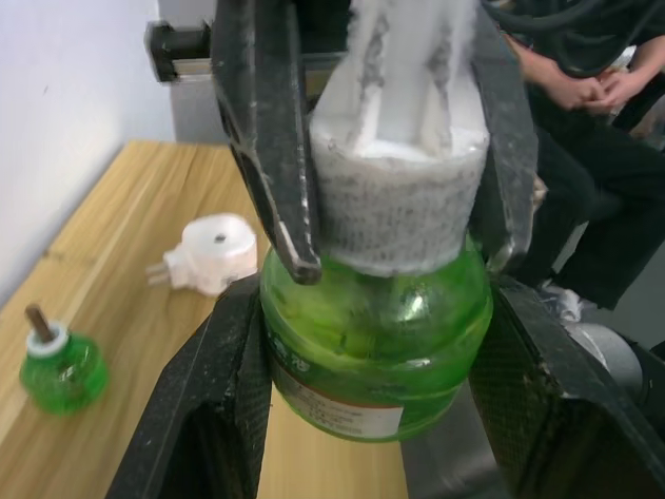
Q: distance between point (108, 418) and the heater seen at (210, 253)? Roughly 120 millimeters.
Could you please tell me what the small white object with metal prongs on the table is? It is a white plug-in electrical device.
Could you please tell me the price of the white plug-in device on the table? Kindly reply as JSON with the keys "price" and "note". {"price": null, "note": "The price cannot be told from the photo."}
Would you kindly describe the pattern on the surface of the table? The table has a light brown wood-grain pattern.
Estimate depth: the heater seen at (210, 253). Roughly 295 millimeters.
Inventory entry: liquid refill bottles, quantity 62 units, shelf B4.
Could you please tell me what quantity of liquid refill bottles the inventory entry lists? The inventory entry lists 62 units of liquid refill bottles.
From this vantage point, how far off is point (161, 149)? Roughly 497 millimeters.
